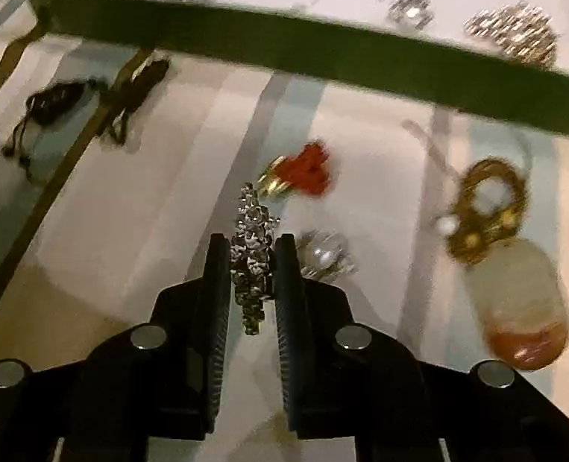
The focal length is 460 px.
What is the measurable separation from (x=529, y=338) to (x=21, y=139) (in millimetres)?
227

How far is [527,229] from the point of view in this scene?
0.518 ft

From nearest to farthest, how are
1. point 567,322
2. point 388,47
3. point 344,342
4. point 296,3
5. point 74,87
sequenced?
point 344,342, point 567,322, point 388,47, point 74,87, point 296,3

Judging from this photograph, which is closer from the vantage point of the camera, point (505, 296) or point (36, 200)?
point (505, 296)

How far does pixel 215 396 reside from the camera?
0.271ft

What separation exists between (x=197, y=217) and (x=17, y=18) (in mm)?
211

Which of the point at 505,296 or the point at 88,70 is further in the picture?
the point at 88,70

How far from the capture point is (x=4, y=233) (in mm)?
168

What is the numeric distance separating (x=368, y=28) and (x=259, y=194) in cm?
7.7

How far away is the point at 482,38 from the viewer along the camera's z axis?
8.02 inches

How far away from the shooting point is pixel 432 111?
18.5 cm

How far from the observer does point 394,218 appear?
0.165 m

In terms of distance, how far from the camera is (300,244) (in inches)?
6.34

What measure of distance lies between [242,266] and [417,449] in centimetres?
7.6

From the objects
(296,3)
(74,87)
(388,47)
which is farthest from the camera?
(296,3)

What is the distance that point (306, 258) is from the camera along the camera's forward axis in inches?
6.07

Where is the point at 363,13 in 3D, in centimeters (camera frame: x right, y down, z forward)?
(4.3, -11.2, 21.8)

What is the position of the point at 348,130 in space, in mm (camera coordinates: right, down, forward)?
(27, -41, 184)

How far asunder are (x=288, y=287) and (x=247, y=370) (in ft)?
0.175

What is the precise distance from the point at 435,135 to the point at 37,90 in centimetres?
19.7

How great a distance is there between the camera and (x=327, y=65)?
0.187 m

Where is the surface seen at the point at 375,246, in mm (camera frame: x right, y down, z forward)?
(32, 6, 160)

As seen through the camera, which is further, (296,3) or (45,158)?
(296,3)
